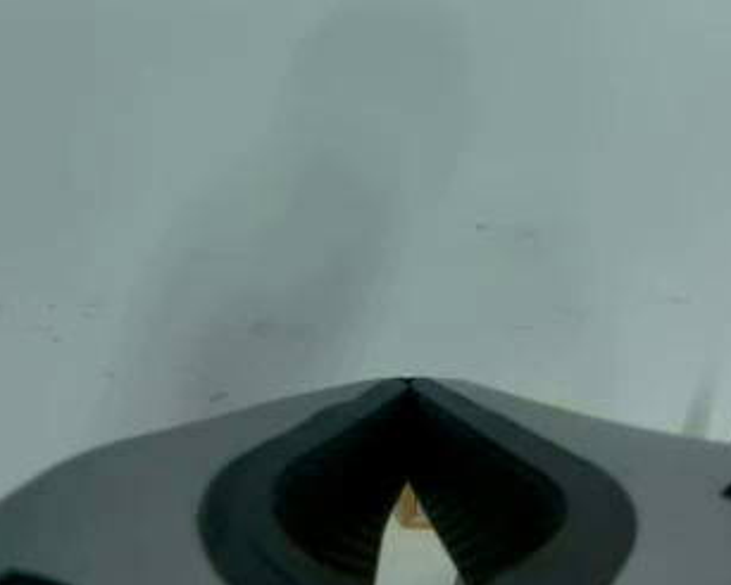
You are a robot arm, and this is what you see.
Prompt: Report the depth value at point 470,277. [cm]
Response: 35.1 cm

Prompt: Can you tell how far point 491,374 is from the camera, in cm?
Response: 36.6 cm

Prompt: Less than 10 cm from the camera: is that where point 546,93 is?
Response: No

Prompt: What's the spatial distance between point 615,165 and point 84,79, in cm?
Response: 62.7 cm

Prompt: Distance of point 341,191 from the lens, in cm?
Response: 33.9 cm

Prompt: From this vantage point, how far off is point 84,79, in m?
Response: 0.315 m

